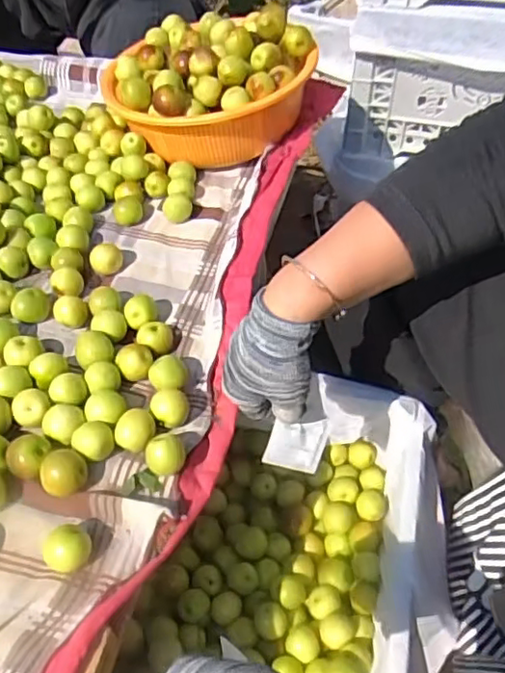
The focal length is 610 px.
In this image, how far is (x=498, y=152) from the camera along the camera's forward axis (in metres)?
0.38

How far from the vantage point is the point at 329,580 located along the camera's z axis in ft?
2.11

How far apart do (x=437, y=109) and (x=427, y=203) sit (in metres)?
0.65

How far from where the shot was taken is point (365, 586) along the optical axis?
63.1 cm

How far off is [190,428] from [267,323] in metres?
0.15

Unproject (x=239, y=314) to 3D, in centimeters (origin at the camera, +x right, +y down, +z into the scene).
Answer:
(-1.4, -1.8, 57.2)

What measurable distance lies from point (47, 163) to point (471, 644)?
699mm

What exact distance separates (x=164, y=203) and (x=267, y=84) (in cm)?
17.4

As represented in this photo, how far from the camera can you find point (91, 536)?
0.44 meters

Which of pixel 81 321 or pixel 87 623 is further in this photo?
pixel 81 321

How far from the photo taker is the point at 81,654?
373 millimetres

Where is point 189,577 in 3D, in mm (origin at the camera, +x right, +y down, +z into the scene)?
(-66, 251, 620)

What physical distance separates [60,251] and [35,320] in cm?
8.2

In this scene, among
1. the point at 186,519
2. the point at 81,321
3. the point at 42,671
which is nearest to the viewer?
the point at 42,671

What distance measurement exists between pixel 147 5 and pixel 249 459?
2.787 feet

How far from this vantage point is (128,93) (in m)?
0.70

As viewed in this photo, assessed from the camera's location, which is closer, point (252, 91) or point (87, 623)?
point (87, 623)

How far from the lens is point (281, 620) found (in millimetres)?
599

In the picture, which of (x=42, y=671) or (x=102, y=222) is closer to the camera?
(x=42, y=671)

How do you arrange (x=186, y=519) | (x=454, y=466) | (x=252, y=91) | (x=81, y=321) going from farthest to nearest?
(x=454, y=466) → (x=252, y=91) → (x=81, y=321) → (x=186, y=519)

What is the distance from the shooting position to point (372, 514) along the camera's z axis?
687 mm

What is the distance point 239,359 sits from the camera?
44.8 centimetres

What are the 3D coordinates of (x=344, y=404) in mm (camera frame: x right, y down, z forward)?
(104, 81, 699)
